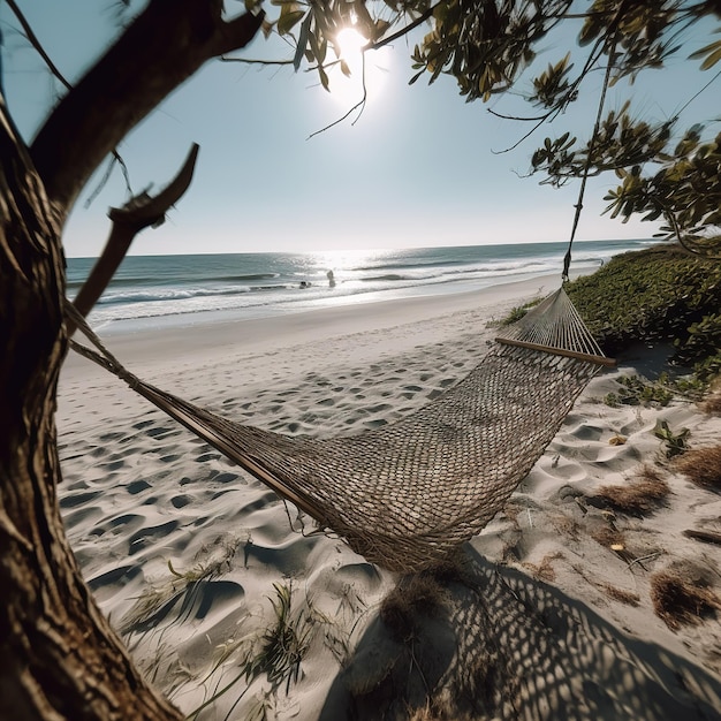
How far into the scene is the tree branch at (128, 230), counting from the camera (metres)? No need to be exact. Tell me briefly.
Relative to the camera, the tree branch at (128, 230) sits at a depth of 0.85m.

